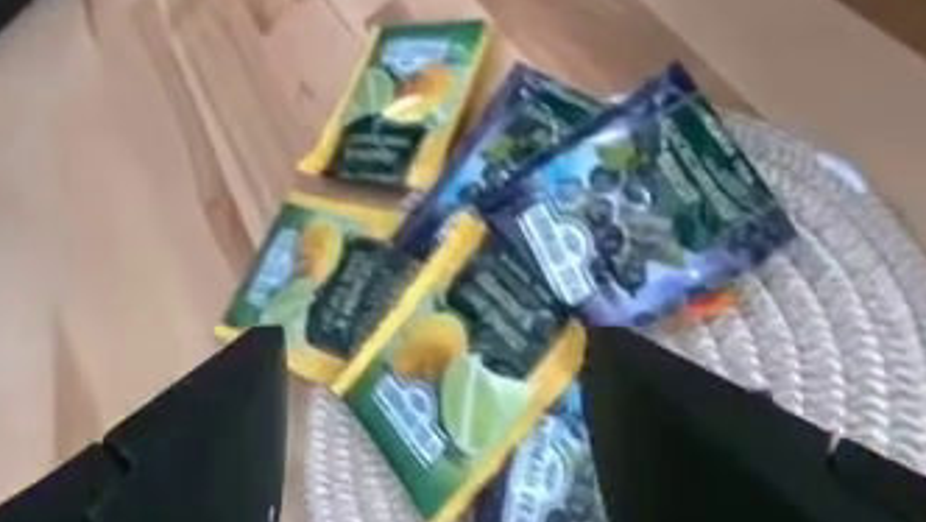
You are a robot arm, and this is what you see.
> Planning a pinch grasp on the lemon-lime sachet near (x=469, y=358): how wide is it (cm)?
7.4
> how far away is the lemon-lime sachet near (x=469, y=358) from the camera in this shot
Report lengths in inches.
10.9
